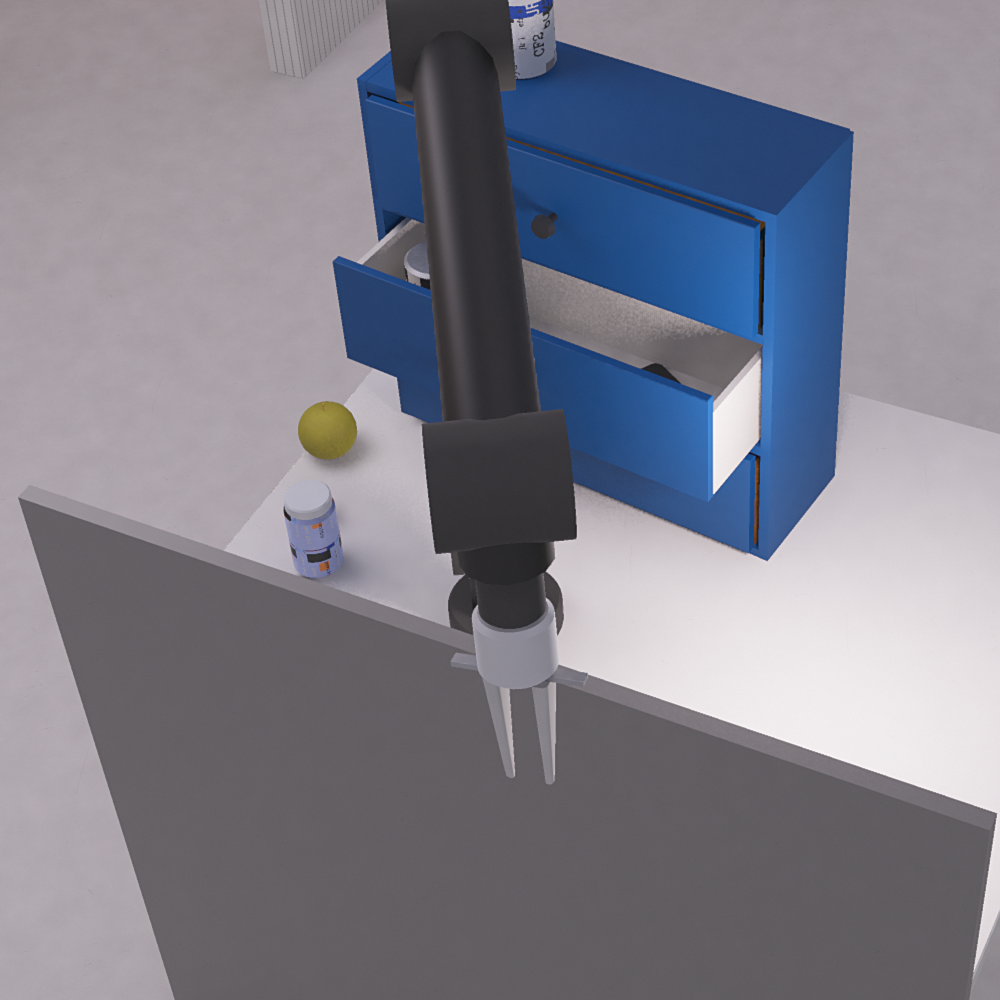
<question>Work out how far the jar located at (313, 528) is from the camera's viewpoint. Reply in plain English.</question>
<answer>About 8.1 ft from the camera.</answer>
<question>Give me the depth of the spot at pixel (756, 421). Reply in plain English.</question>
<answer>About 7.7 ft from the camera.</answer>
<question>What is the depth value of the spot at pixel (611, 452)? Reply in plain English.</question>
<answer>Close to 7.7 ft.</answer>
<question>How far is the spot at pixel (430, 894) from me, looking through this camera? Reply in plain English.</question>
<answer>The depth is 7.6 ft.</answer>
